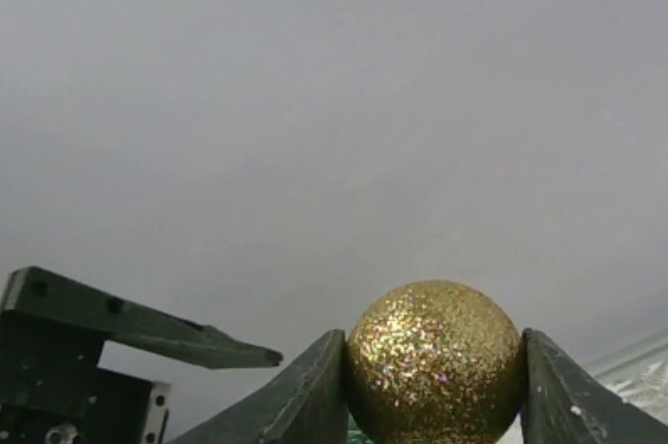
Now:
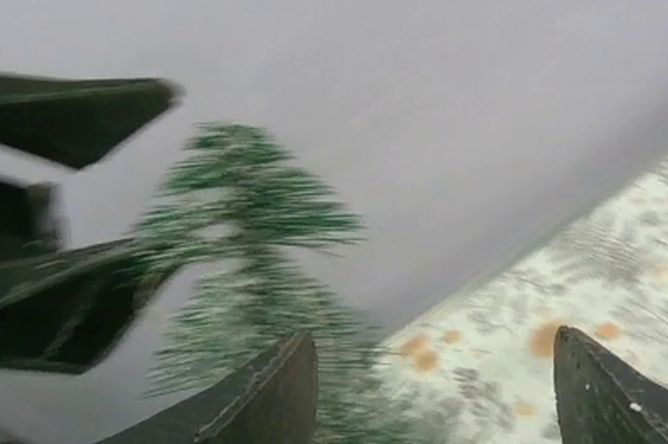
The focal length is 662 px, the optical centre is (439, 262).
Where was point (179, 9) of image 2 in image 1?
[316, 118]
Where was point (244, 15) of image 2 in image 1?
[373, 131]
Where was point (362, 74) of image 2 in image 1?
[470, 195]
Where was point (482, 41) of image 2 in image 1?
[589, 179]
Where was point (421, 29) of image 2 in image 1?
[534, 162]
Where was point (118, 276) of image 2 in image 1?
moved
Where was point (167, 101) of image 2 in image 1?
moved
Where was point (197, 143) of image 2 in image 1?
moved
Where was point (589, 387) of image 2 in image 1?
on the gripper
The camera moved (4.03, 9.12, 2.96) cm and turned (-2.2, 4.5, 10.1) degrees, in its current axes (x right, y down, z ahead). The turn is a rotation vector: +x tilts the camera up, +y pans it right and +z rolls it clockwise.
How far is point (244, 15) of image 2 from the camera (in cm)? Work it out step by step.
Match in image 1: (373, 131)
Lens distortion: small
Without the rotation = (373, 131) rotated by (2.2, -4.5, -10.1) degrees = (295, 121)
Parallax in y = 121 - 15 = 106 px
Pixels from centre = 121 - 262 = -141 px
Depth = (focal length * move down - pixels from centre * move ahead) / parallax = (662 * 9.12 - (-141) * 2.96) / 106 = (6037.44 - (-417.36)) / 106 = 6454.8 / 106 = 60.9 cm
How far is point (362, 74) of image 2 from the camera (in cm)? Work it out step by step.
Match in image 1: (470, 195)
Lens distortion: small
Without the rotation = (470, 195) rotated by (2.2, -4.5, -10.1) degrees = (404, 169)
Parallax in y = 169 - 74 = 95 px
Pixels from centre = 169 - 262 = -93 px
Depth = (focal length * move down - pixels from centre * move ahead) / parallax = (662 * 9.12 - (-93) * 2.96) / 95 = (6037.44 - (-275.28)) / 95 = 6312.72 / 95 = 66.4 cm
